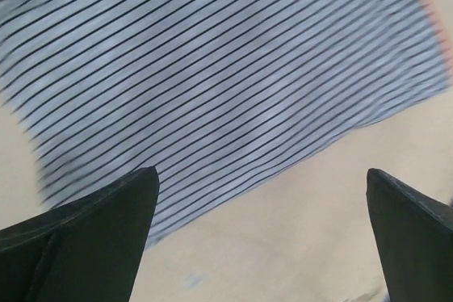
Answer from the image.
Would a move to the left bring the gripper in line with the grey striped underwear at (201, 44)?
yes
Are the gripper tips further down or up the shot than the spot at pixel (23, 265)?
up
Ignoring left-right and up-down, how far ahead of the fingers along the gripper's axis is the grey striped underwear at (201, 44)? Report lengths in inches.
about 3.7 in
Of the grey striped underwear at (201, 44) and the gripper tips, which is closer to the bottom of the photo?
the gripper tips
